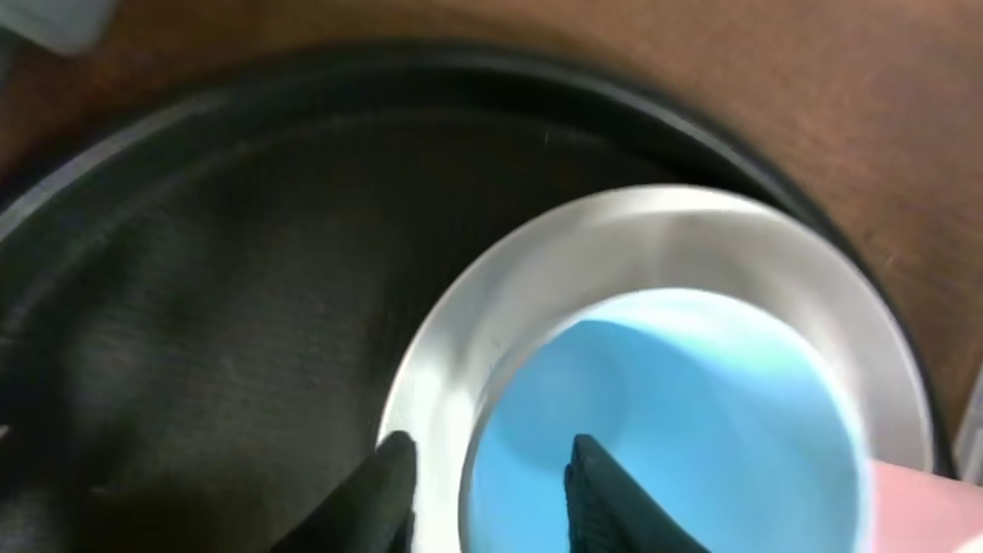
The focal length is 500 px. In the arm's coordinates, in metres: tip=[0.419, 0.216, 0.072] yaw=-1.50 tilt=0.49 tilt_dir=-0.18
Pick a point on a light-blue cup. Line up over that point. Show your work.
Light-blue cup: at (675, 415)
Where the gripper would land: (464, 402)
Offset right in the image ≈ 0.072 m
Offset up in the image ≈ -0.009 m
Image right, in the arm's axes = (cos(yaw), sin(yaw)) = (cos(-1.50), sin(-1.50)) = (0.071, -0.997)
Image up, in the arm's axes = (-sin(yaw), cos(yaw)) = (0.997, 0.071)
Move = offset right * image right + offset up * image up = 0.072 * (0.071, -0.997) + (-0.009) * (0.997, 0.071) = (-0.004, -0.072) m
New position = tip + move = (0.419, 0.216) + (-0.004, -0.072) = (0.415, 0.144) m
Distance to move = sqrt((-0.004)^2 + (-0.072)^2) = 0.072 m
Lined up to begin with (within 0.02 m)? 0.072 >= 0.02, so no
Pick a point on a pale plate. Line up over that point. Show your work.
Pale plate: at (438, 346)
Where the gripper would land: (464, 402)
Offset right in the image ≈ -0.008 m
Offset up in the image ≈ 0.016 m
Image right, in the arm's axes = (cos(yaw), sin(yaw)) = (cos(-1.50), sin(-1.50)) = (0.071, -0.997)
Image up, in the arm's axes = (-sin(yaw), cos(yaw)) = (0.997, 0.071)
Move = offset right * image right + offset up * image up = -0.008 * (0.071, -0.997) + 0.016 * (0.997, 0.071) = (0.015, 0.009) m
New position = tip + move = (0.419, 0.216) + (0.015, 0.009) = (0.434, 0.225) m
Distance to move = sqrt(0.015^2 + 0.009^2) = 0.017 m
Lined up to begin with (within 0.02 m)? 0.017 < 0.02, so yes
